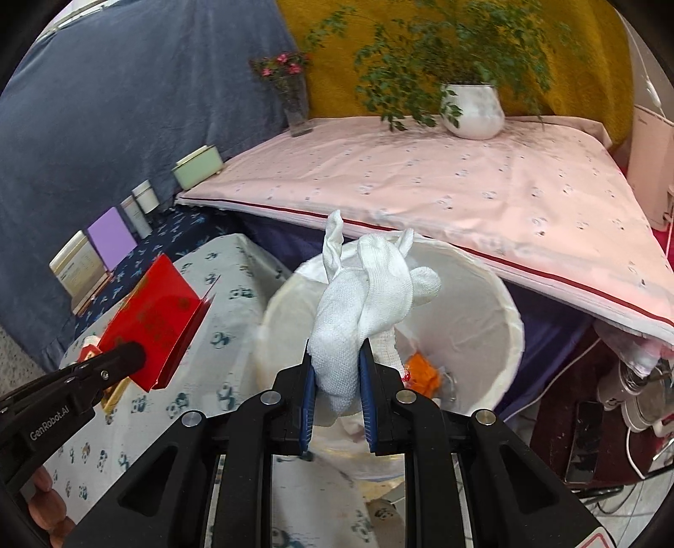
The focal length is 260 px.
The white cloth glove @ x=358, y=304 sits 11.3 centimetres from the camera.
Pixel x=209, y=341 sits 28.6 centimetres from the camera.
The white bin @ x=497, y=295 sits 21.3 centimetres from the camera.
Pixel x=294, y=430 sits 6.7 centimetres from the camera.
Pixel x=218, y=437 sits 6.4 centimetres from the camera.
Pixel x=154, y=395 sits 24.4 centimetres from the camera.
